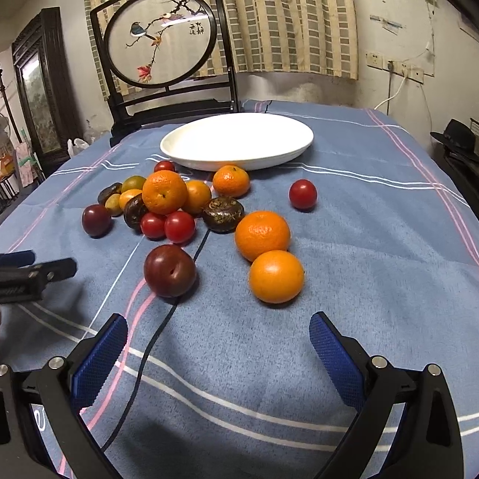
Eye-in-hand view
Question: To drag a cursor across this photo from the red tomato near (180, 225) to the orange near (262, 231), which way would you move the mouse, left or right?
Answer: right

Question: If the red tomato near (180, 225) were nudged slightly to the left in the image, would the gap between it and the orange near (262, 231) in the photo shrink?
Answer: no

